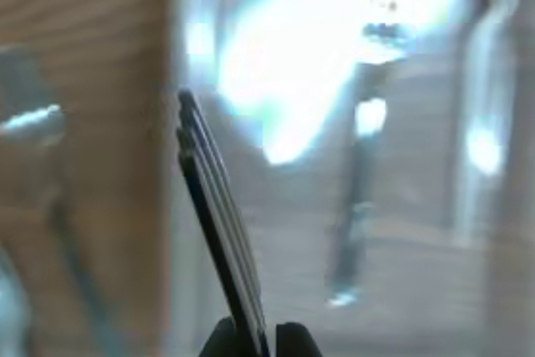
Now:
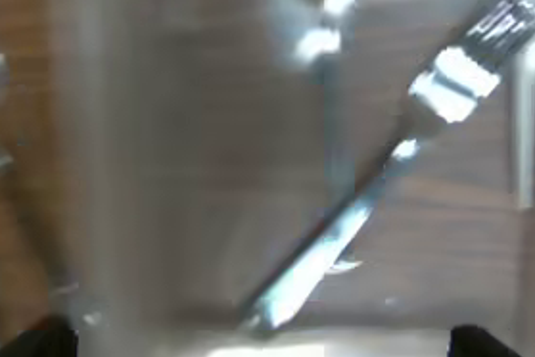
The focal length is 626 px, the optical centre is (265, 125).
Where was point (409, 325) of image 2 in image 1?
[396, 350]
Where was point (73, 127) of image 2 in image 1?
[122, 171]
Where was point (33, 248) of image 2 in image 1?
[75, 277]
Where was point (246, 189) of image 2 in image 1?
[265, 228]
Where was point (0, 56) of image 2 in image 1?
[65, 108]
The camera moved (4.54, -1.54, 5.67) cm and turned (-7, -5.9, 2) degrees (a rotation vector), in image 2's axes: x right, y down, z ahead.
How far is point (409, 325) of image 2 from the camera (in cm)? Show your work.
Same point in image 1: (396, 350)
Lens distortion: small
Corrected for the turn = (396, 350) rotated by (7, 5.9, -2) degrees = (466, 266)
Parallax in y = 266 − 325 = -59 px
Pixels from centre = 266 − 125 = 141 px
Depth = (focal length × move down − pixels from centre × move ahead) / parallax = (626 × (-1.54) − 141 × 5.67) / (-59) = (-964.04 − 799.47) / (-59) = -1763.51 / (-59) = 29.9 cm
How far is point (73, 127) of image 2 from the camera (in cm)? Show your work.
Same point in image 1: (122, 171)
Lens distortion: small
Corrected for the turn = (122, 171) rotated by (7, 5.9, -2) degrees = (189, 98)
Parallax in x = 189 − 73 = 116 px
Pixels from centre = 189 − 265 = -76 px
Depth = (focal length × move right − pixels from centre × move ahead) / parallax = (626 × 4.54 − (-76) × 5.67) / 116 = (2842.04 − (-430.92)) / 116 = 3272.96 / 116 = 28.2 cm
